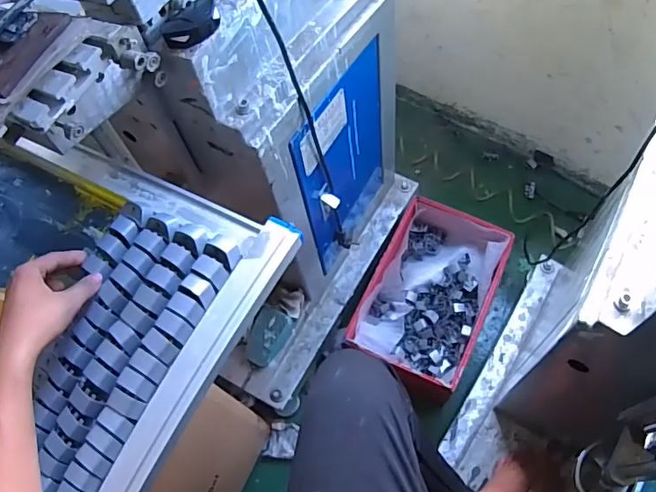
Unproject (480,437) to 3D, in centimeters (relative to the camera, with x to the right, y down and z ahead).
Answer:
(29.6, 36.3, 96.7)

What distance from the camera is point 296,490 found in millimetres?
569

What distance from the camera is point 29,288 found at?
1.482 ft

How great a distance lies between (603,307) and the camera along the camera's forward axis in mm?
497

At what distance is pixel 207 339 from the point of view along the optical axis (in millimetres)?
507

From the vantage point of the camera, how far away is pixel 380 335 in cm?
109.9

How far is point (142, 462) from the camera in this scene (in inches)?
18.18

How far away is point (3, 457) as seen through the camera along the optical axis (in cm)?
35.6

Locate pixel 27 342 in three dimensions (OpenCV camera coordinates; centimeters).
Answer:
(-26.5, 7.3, 41.8)

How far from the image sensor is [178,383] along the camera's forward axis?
49.0 cm

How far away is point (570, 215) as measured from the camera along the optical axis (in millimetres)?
1340

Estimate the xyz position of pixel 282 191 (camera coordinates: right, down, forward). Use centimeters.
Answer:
(-6.4, -7.8, 76.8)

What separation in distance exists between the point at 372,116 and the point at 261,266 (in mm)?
499
